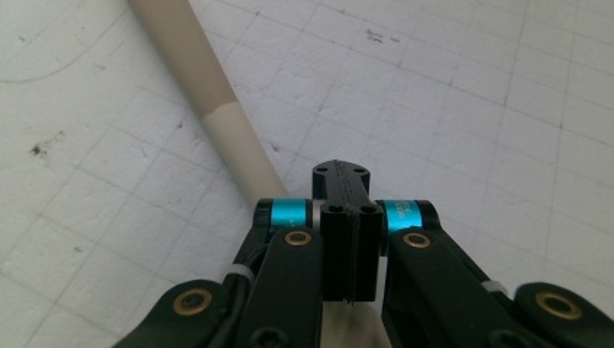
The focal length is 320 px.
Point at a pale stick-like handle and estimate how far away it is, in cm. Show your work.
Location: (167, 18)
Edges: (193, 106), (229, 84)
Span in pixels = √((229 − 193)² + (106 − 84)²) = 42 px
Physical span ≈ 1.7 cm
Distance = focal length × physical span ÷ span in pixels = 320 × 1.7 ÷ 42 = 13.0 cm
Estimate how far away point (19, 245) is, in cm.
10.4
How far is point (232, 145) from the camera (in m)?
0.119
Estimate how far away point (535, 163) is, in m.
0.125
